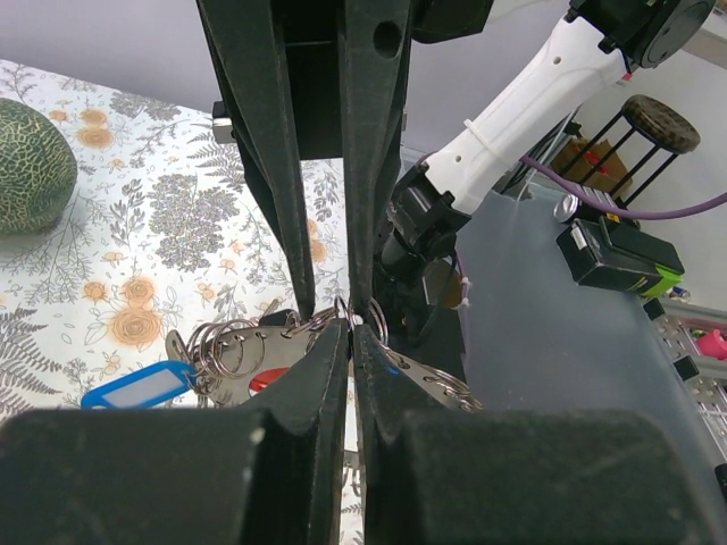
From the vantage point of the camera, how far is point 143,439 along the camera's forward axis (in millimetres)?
32

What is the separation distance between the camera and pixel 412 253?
1.711ft

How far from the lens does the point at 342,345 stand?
4.84 inches

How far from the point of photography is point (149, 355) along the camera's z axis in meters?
0.411

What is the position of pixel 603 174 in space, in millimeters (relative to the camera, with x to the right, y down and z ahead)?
(1296, -532, 2298)

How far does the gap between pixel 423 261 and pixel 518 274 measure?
0.223 metres

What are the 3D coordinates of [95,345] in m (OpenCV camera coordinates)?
(-0.235, 0.063, 0.401)

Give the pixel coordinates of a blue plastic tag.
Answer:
[136, 386]

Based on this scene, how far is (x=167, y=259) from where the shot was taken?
0.481m

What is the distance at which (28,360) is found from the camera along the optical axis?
374mm

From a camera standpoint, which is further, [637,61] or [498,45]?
[498,45]

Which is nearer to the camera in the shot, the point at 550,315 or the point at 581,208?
the point at 550,315

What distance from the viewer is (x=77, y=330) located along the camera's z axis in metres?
0.403

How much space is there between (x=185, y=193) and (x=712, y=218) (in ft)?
7.771

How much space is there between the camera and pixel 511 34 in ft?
2.090

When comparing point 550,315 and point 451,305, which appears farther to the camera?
point 550,315

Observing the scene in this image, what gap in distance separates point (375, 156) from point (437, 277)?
1.573 ft

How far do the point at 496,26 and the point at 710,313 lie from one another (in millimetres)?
602
